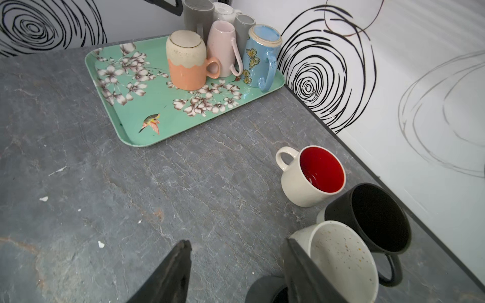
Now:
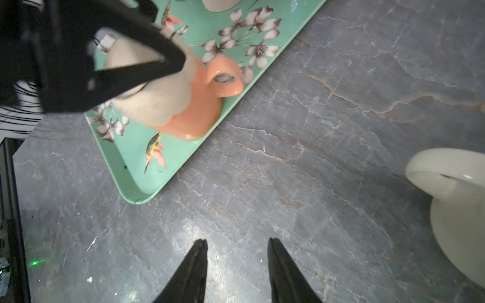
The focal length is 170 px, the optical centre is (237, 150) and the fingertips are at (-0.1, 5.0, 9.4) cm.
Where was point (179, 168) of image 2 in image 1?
[168, 137]
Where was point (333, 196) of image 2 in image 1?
[250, 168]
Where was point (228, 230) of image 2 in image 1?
[195, 175]
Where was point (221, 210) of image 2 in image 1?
[193, 165]
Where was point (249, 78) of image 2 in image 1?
[223, 110]
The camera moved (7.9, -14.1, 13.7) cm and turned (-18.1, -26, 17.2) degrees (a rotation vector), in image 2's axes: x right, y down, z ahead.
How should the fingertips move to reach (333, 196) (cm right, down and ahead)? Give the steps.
Match in image 1: (250, 168)
Lens distortion: small
With the camera's turn undone = (250, 168) rotated by (18.1, 26, -17.2) degrees = (334, 93)
Parallax in y = 93 - 196 = -103 px
Pixels from centre = 93 - 150 = -57 px
Depth = (focal length * move down - pixels from centre * move ahead) / parallax = (170 * (-14.1) - (-57) * 13.7) / (-103) = (-2397 - (-780.9)) / (-103) = -1616.1 / (-103) = 15.7 cm
Right of the camera ~ 8.9 cm
Down from the camera ~ 4.0 cm
Offset = (right, down, depth) - fingertips = (8.9, 4.0, 15.7) - (-0.1, 5.0, 9.4) = (9.0, -1.0, 6.3) cm
Between the fingers? no
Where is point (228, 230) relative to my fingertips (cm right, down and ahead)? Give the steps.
Match in image 1: (195, 175)
Lens distortion: small
With the camera's turn undone = (195, 175) rotated by (18.1, 26, -17.2) degrees = (274, 120)
Parallax in y = 120 - 230 = -110 px
Pixels from centre = 120 - 150 = -30 px
Depth = (focal length * move down - pixels from centre * move ahead) / parallax = (170 * (-14.1) - (-30) * 13.7) / (-110) = (-2397 - (-411)) / (-110) = -1986 / (-110) = 18.1 cm
Right of the camera ~ -1.0 cm
Down from the camera ~ 8.0 cm
Offset = (right, down, depth) - fingertips = (-1.0, 8.0, 18.1) - (-0.1, 5.0, 9.4) = (-0.9, 3.0, 8.7) cm
Between the fingers? no
